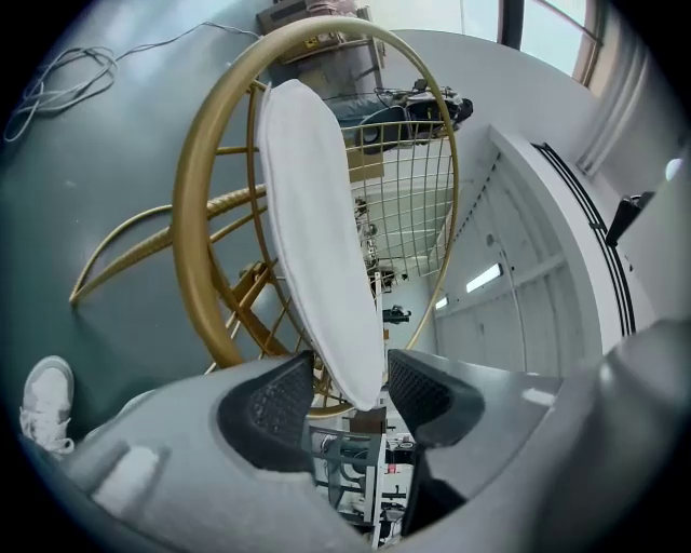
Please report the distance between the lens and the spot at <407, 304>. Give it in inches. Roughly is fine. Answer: About 200 inches from the camera.
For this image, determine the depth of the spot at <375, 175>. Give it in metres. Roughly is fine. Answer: Close to 2.38 metres.
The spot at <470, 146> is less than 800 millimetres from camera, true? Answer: no
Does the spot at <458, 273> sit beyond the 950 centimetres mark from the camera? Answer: no
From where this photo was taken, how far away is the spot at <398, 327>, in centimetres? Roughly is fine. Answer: Somewhere near 499 centimetres.
